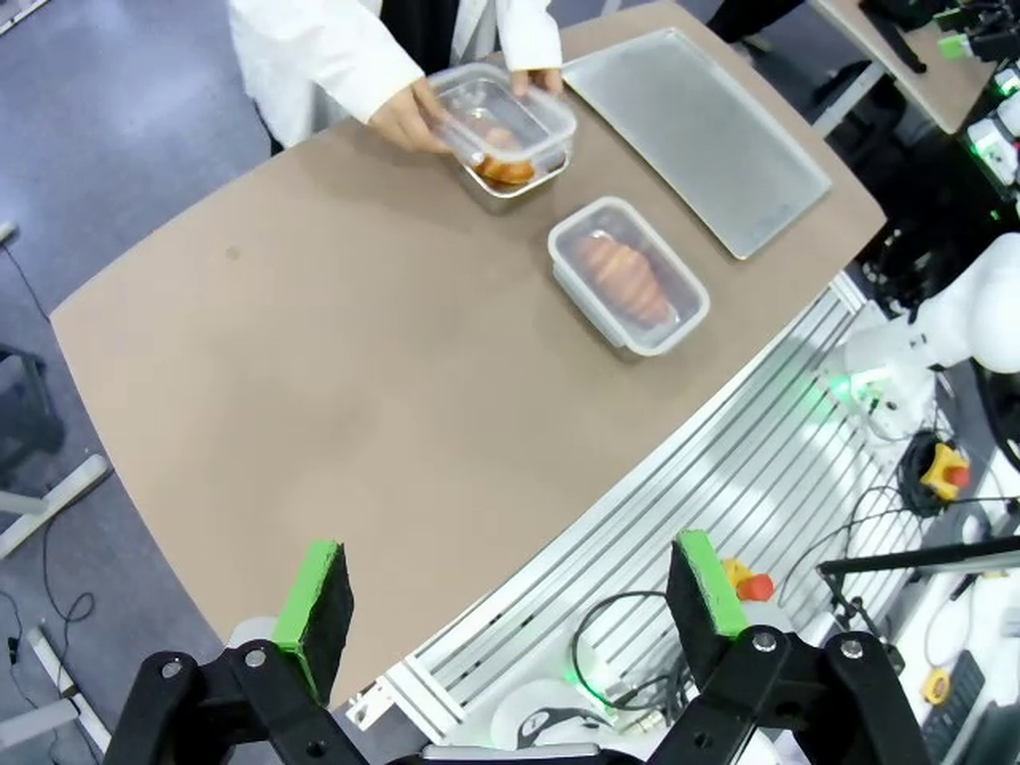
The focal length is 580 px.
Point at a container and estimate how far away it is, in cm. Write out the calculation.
Position in the image: (611, 223)
Edge pixels: (571, 216), (679, 340)
Size in pixels = √((679 − 571)² + (340 − 216)²) = 164 px
True size ≈ 19.4 cm
Distance from the camera = focal length × true size ÷ size in pixels = 580 × 19.4 ÷ 164 = 68.6 cm
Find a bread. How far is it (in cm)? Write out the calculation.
Position in the image: (622, 274)
Edge pixels: (590, 236), (661, 322)
Size in pixels = √((661 − 590)² + (322 − 236)²) = 112 px
True size ≈ 13.9 cm
Distance from the camera = focal length × true size ÷ size in pixels = 580 × 13.9 ÷ 112 = 72.0 cm
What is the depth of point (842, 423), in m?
0.890
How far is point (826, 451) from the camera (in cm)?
86.9
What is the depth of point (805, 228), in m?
0.811
